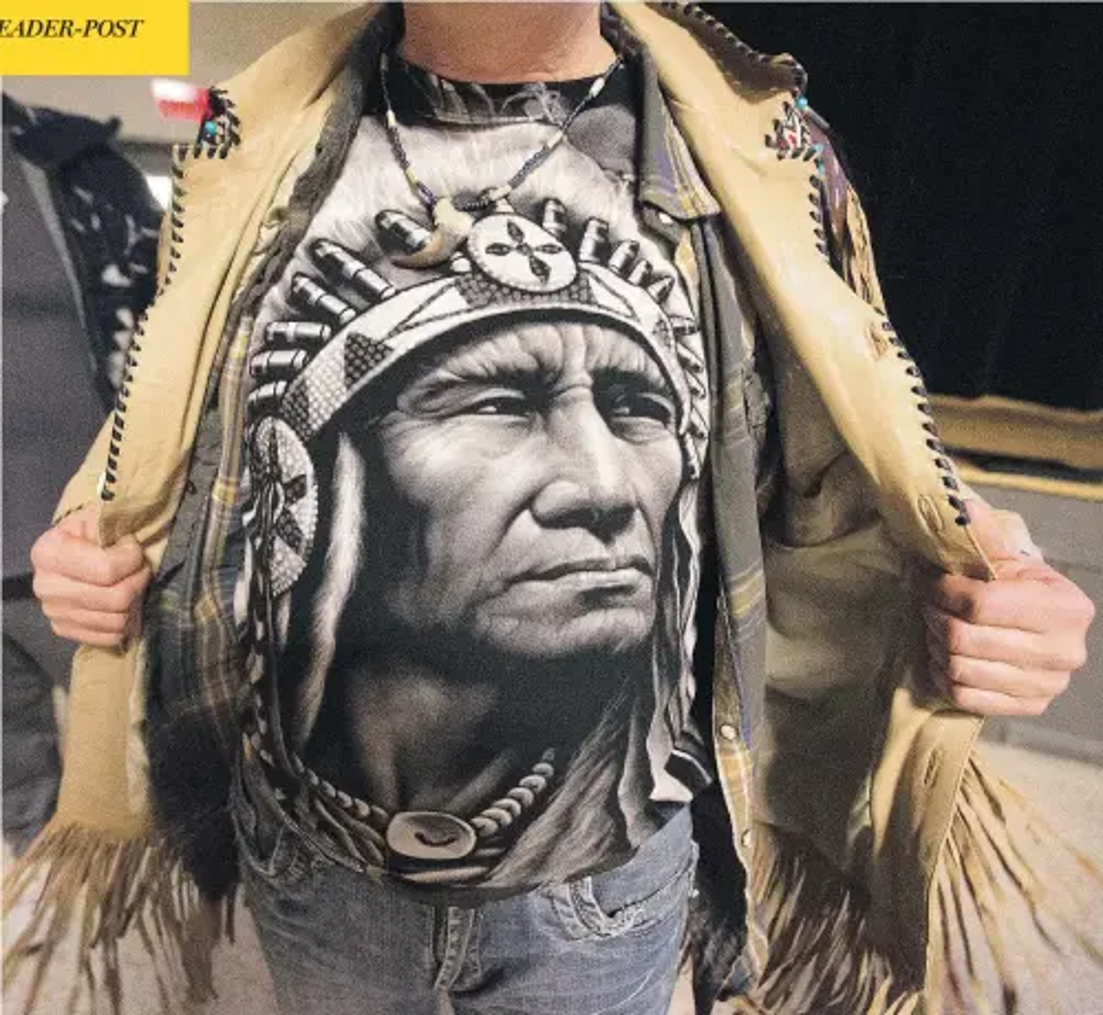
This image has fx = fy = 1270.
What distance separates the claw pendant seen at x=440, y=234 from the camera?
About 0.901 m from the camera.
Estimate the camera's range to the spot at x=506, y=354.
It's about 0.894 m away.
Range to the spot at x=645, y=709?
0.939 m.
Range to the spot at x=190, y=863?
About 1.164 m.
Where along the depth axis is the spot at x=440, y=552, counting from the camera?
About 0.885 m.
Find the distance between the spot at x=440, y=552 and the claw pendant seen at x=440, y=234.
Best guess: 0.225 m.
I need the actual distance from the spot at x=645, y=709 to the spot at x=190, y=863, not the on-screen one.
Just about 0.490 m.
